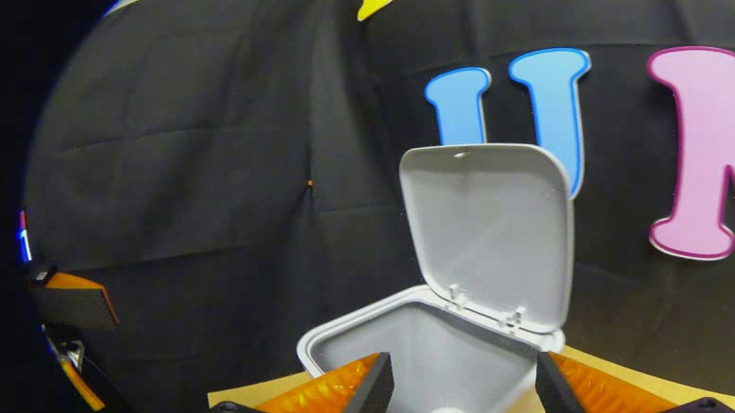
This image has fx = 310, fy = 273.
If you stretched a string from the spot at 457,24 straight to the spot at 360,405, how long would it be? Tell me briefly. About 0.585 meters.
Could you estimate how far the spot at 316,400 is from the camera? Tell me briefly. Estimated at 0.093 meters.
which is nearer, the spot at 497,13 or the spot at 360,405
Tell me briefly. The spot at 360,405, it seems.
What depth would a depth sensor at the camera report for the spot at 367,402? Tell me briefly. Around 0.093 meters.
What is the distance between the camera and the spot at 481,78? Tell me briefly. Its depth is about 0.434 meters.
